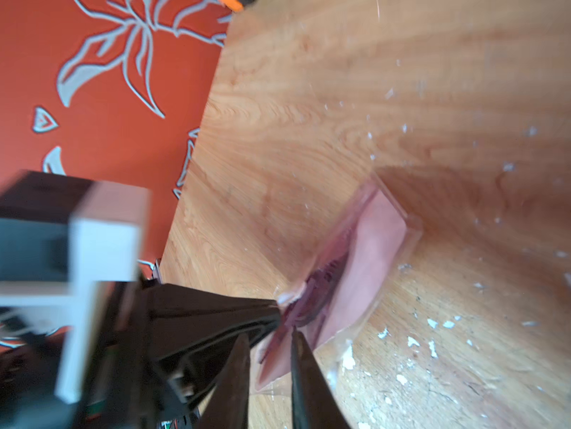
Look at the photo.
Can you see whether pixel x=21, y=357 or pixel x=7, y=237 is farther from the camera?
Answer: Pixel x=21, y=357
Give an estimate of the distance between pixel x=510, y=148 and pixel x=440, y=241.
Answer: 58 millimetres
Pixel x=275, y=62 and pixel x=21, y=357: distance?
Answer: 358 millimetres
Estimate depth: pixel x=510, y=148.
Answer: 136 millimetres
